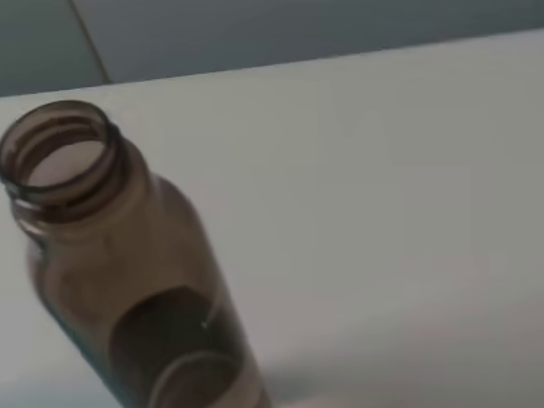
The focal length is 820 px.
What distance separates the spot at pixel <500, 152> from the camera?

0.465 meters

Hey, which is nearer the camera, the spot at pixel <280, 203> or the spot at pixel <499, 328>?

The spot at pixel <499, 328>

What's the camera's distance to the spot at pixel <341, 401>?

0.378 meters

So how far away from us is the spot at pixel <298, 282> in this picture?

0.429 meters

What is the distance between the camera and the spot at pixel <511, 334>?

0.389 meters

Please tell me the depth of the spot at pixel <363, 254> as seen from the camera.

0.433 meters

